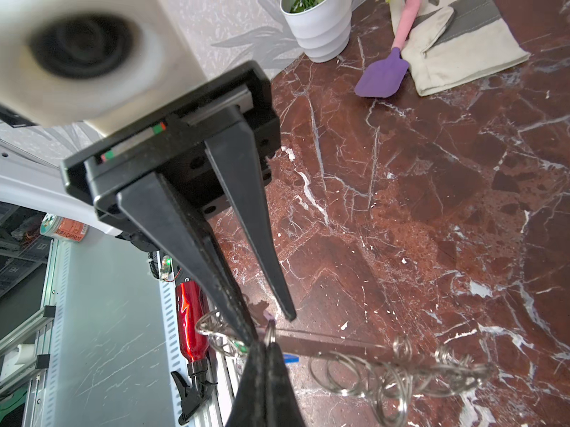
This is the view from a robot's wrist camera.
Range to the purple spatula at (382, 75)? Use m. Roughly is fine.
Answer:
0.44 meters
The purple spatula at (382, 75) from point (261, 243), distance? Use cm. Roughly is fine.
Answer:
46 centimeters
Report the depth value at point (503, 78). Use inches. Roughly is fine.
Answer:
15 inches
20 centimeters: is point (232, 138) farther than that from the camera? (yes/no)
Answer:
no
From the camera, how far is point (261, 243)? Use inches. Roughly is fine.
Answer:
4 inches
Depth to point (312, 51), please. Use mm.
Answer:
512 millimeters
